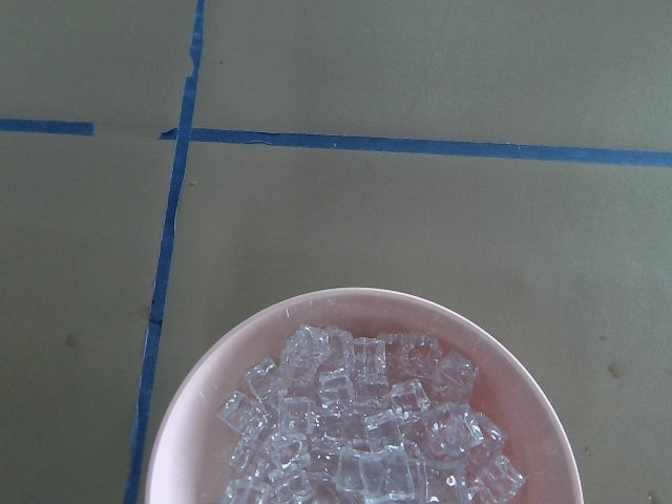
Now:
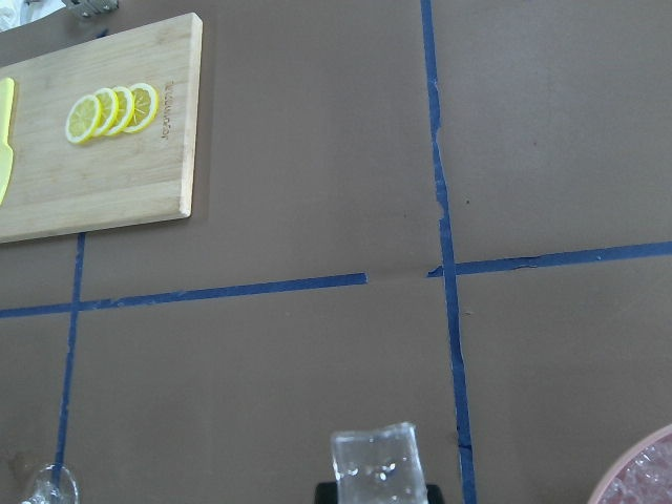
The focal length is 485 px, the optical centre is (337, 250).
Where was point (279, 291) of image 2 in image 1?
out of view
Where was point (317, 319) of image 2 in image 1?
[29, 167]
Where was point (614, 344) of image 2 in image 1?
[326, 235]
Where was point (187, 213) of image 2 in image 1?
out of view
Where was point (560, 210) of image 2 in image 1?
[310, 88]
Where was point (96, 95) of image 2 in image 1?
out of view
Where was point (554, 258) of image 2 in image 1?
[292, 139]
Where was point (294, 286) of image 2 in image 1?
[11, 126]
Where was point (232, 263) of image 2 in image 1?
out of view
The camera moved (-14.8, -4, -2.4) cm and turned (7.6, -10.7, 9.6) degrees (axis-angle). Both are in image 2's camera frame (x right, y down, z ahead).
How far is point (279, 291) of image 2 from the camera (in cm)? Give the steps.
In image 1: out of view, so can't triangulate
Depth ≈ 45.4 cm
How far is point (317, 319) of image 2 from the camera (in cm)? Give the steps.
In image 1: (29, 167)
Lens distortion: small
Without the rotation = (29, 167) rotated by (-7.6, 10.7, -9.6) degrees = (142, 277)
Disparity in x = 142 − 317 = -175 px
Pixels from centre = 142 − 337 = -195 px
Depth = (focal length × move right − pixels from centre × move ahead) / disparity = (485 × (-14.8) − (-195) × (-2.4)) / (-175) = (-7178 − 468) / (-175) = -7646 / (-175) = 43.7 cm
